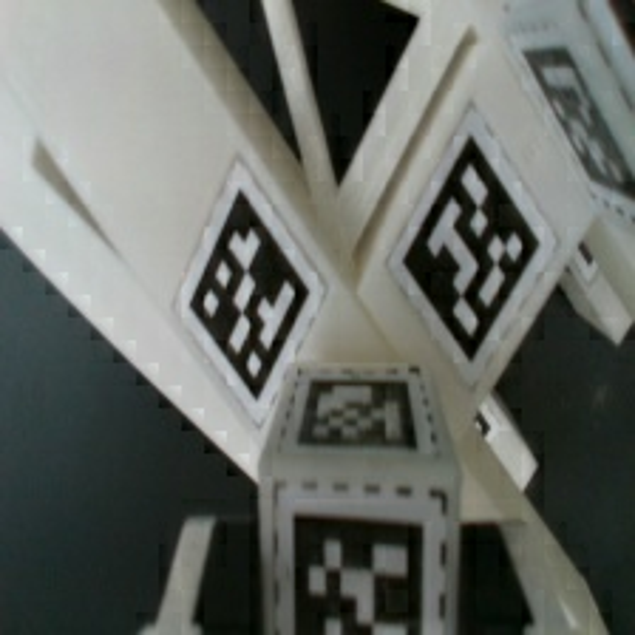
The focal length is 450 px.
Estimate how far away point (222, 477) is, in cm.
21.9
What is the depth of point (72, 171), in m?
0.101
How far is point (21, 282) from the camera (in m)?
0.211
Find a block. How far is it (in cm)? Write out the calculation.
Position in the image: (361, 480)
Edges: (262, 500), (457, 500)
Size in pixels = 457 - 262 = 195 px
Real size ~ 2.9 cm
Depth = focal length * real size / size in pixels = 450 * 2.9 / 195 = 6.7 cm
